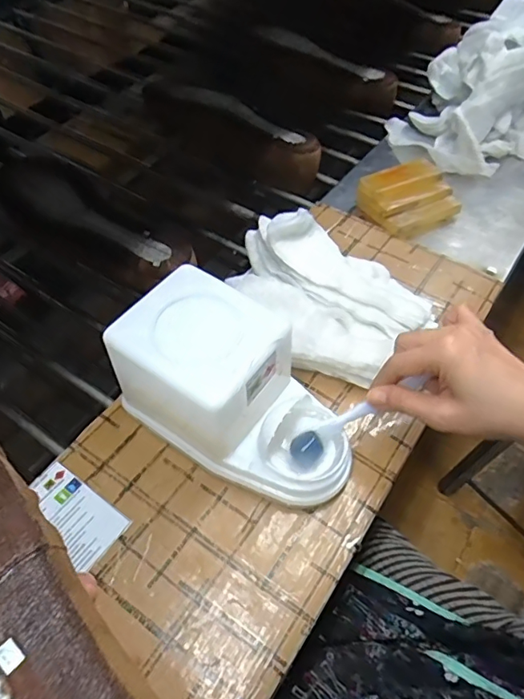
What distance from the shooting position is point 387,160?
0.714m

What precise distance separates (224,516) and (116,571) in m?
0.085

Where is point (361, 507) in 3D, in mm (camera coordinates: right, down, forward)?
(77, 123, 393)

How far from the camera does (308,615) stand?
34.8 centimetres

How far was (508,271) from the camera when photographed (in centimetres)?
56.0

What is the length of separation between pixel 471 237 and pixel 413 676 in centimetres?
45.5

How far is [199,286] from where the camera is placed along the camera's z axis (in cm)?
38.9

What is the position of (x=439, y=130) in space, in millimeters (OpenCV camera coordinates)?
(243, -300, 693)

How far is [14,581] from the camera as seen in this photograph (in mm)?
146

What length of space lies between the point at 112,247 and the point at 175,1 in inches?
34.76

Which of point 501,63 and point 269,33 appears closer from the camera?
point 501,63

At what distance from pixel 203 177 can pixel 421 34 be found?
55.6cm

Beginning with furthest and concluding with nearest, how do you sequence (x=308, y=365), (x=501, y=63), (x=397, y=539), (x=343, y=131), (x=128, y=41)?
(x=128, y=41), (x=343, y=131), (x=501, y=63), (x=397, y=539), (x=308, y=365)

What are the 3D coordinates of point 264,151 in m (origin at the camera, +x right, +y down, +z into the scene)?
(0.004, -0.266, 0.682)

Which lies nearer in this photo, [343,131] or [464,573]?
[343,131]

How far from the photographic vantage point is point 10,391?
32.53 inches

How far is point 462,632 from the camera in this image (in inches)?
16.08

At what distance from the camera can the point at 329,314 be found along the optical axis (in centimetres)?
47.9

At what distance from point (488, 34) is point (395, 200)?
10.46 inches

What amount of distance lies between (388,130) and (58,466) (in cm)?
63.0

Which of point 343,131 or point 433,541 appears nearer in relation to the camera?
point 343,131

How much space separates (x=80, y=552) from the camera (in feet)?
1.196

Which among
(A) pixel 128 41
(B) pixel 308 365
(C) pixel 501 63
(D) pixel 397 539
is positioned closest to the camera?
(B) pixel 308 365
